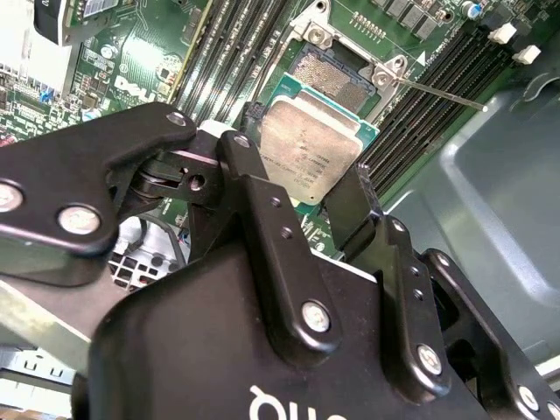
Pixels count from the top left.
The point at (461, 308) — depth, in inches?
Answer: I'd say 4.2 in.
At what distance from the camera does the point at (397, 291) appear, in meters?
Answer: Looks like 0.089 m.
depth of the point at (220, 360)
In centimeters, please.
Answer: Approximately 5.8 cm.
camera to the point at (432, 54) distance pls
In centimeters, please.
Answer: The point at (432, 54) sits about 20.1 cm away.
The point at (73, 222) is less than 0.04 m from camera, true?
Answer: No
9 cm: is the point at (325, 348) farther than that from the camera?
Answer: No
